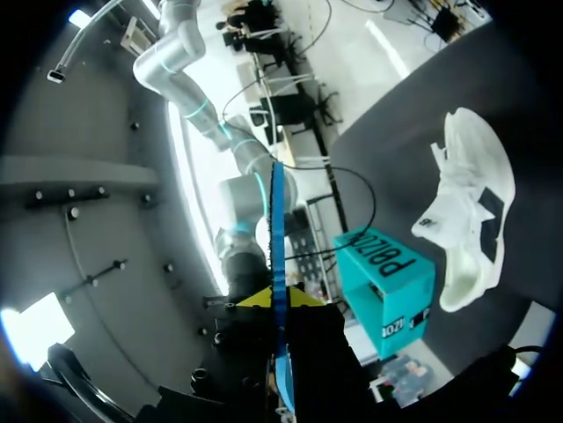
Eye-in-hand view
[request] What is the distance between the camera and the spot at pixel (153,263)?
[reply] around 2442 millimetres
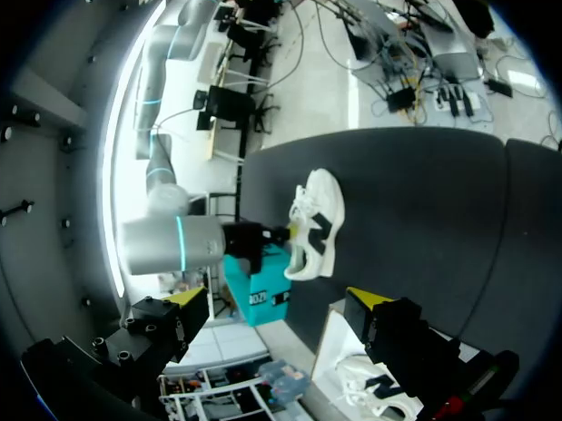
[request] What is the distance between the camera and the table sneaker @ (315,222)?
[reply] around 439 millimetres
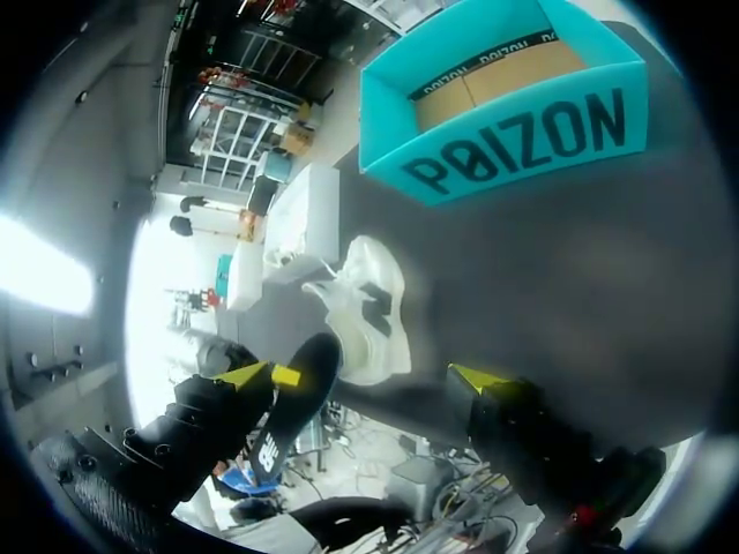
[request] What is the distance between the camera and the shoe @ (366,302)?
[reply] around 409 millimetres
